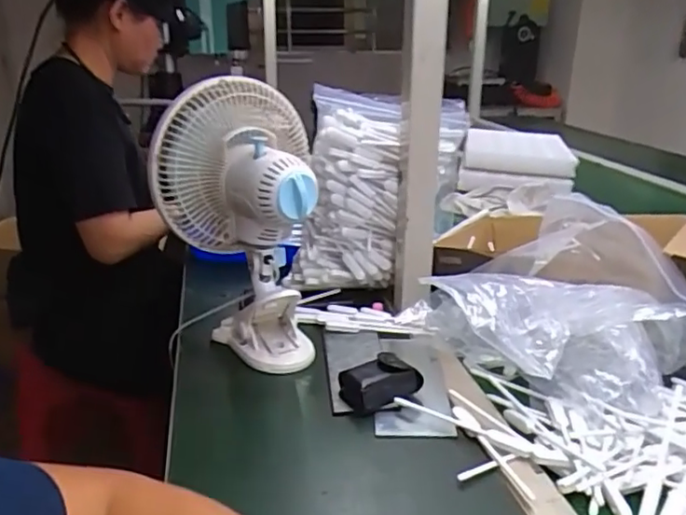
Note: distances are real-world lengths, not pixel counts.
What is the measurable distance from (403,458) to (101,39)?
921 mm

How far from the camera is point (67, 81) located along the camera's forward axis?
107.3cm

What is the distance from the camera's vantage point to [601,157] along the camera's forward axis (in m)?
1.81

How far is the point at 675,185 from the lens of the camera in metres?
1.60

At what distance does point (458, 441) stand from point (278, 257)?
0.29 metres

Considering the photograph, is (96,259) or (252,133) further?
(96,259)

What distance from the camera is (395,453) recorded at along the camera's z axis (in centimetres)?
57.8

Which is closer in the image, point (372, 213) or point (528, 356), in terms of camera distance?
point (528, 356)

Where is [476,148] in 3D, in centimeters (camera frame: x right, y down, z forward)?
(35.5, -28.8, 161.5)

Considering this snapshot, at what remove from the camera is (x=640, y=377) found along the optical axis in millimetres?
595

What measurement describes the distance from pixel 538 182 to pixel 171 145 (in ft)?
3.07

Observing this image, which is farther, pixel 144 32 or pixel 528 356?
pixel 144 32

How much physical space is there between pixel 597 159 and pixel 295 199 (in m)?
1.40

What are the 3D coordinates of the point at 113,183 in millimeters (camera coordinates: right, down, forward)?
(-415, -134, 1099)

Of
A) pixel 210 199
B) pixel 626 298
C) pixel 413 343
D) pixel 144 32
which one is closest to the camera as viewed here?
pixel 626 298

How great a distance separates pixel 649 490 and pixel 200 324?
532 millimetres

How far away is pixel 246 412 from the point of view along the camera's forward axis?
65.9 centimetres

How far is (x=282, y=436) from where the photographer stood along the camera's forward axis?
619 millimetres

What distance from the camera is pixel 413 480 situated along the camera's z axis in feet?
1.78

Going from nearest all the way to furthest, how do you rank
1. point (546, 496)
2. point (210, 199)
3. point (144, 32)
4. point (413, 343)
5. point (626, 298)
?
1. point (546, 496)
2. point (626, 298)
3. point (210, 199)
4. point (413, 343)
5. point (144, 32)

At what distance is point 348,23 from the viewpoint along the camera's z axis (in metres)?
2.76

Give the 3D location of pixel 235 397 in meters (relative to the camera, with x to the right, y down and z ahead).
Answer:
(-0.120, 0.157, 0.680)

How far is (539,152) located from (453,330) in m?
0.91
